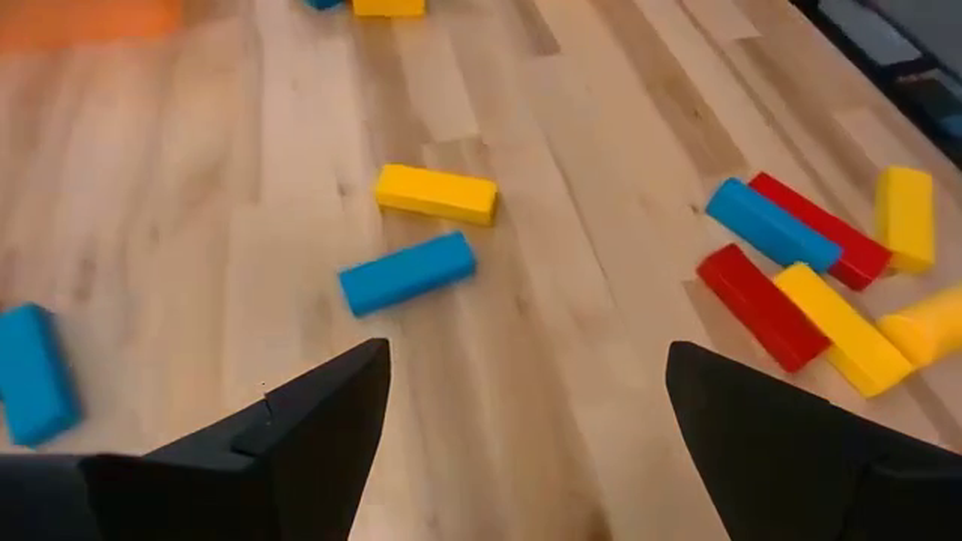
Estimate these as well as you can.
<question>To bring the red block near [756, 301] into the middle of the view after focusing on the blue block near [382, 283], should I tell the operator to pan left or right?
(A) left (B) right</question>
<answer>B</answer>
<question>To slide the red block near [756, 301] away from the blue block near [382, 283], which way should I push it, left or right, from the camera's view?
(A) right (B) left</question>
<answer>A</answer>
